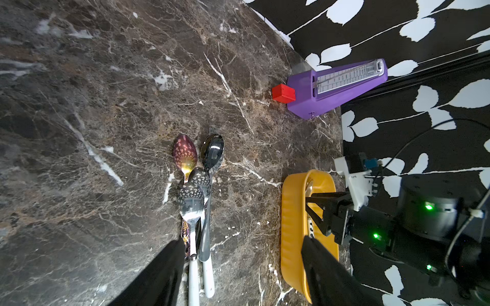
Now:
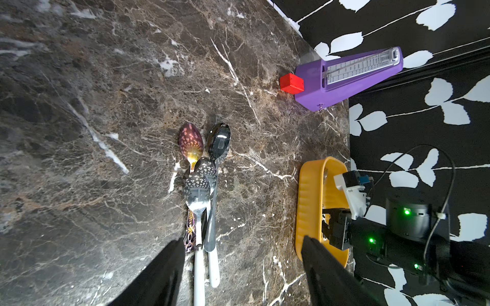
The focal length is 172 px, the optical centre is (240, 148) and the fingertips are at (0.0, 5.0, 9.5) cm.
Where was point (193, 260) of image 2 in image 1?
[187, 271]
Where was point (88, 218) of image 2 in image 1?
[82, 231]
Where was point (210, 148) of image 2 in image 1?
[204, 158]
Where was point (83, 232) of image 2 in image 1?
[77, 245]
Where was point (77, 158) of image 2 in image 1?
[73, 172]
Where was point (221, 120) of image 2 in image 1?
[215, 131]
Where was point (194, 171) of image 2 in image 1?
[188, 181]
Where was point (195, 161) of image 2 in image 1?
[189, 171]
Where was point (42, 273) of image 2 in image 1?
[35, 288]
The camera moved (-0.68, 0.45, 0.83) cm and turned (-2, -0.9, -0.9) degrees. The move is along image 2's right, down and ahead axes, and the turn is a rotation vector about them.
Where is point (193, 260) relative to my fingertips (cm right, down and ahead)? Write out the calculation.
Same point in image 1: (187, 271)
Lens distortion: small
With the camera's turn undone = (187, 271) rotated by (2, 0.9, 0.9) degrees = (189, 261)
Disparity in x = 189 - 193 = -4 px, too small to triangulate
Depth by eye ≈ 24.6 cm
Right of the camera ≈ -6.7 cm
Down from the camera ≈ 15.1 cm
Offset = (right, down, depth) - fingertips = (-6.7, 15.1, 24.6) - (0.0, 5.0, 9.5) = (-6.7, 10.1, 15.1) cm
Between the fingers? no
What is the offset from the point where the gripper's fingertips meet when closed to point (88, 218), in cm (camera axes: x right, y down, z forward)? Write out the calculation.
Same point in image 1: (82, 231)
Lens distortion: small
With the camera's turn undone = (82, 231) rotated by (2, 0.9, 0.9) degrees = (88, 220)
Disparity in y = 220 - 218 = 2 px, too small to triangulate
Depth by eye ≈ 17.5 cm
Right of the camera ≈ -15.5 cm
Down from the camera ≈ 6.7 cm
Offset = (right, down, depth) - fingertips = (-15.5, 6.7, 17.5) - (0.0, 5.0, 9.5) = (-15.5, 1.7, 8.0) cm
Between the fingers? no
